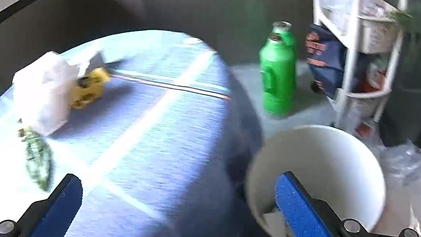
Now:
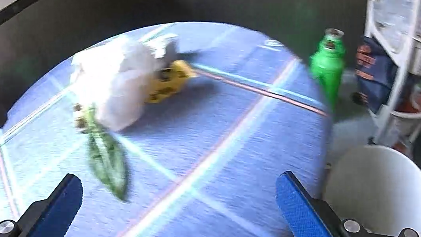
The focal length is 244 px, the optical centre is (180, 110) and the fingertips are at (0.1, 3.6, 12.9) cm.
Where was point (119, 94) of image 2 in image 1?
[44, 103]
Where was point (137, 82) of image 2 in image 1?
[58, 91]
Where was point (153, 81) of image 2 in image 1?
[74, 88]
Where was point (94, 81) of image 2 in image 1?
[27, 95]
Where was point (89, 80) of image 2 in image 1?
[24, 94]
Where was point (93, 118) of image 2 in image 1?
[29, 127]
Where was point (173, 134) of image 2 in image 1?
[89, 133]
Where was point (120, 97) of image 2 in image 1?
[45, 106]
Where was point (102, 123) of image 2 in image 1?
[36, 130]
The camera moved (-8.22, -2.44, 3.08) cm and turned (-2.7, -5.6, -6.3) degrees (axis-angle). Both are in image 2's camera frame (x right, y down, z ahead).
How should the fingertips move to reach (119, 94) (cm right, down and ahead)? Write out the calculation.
In image 1: (44, 103)
Lens distortion: too large to triangulate
Estimated depth ≈ 27.7 cm
Right of the camera ≈ -7.1 cm
Down from the camera ≈ -1.9 cm
From the fingertips = (right, down, depth) - fingertips = (-7.1, -1.9, 27.7) - (0.1, 3.6, 12.9) = (-7.2, -5.5, 14.8) cm
Would the fingertips close on that exact spot? no
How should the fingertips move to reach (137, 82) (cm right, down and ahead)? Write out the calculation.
In image 1: (58, 91)
Lens distortion: too large to triangulate
Estimated depth ≈ 28.7 cm
Right of the camera = (x - centre x) × depth / focal length = (137 - 180) × 28.7 / 244 = -5.1 cm
Down from the camera = (y - centre y) × depth / focal length = (82 - 110) × 28.7 / 244 = -3.3 cm
From the fingertips = (right, down, depth) - fingertips = (-5.1, -3.3, 28.7) - (0.1, 3.6, 12.9) = (-5.2, -6.9, 15.8) cm
Would the fingertips close on that exact spot? no
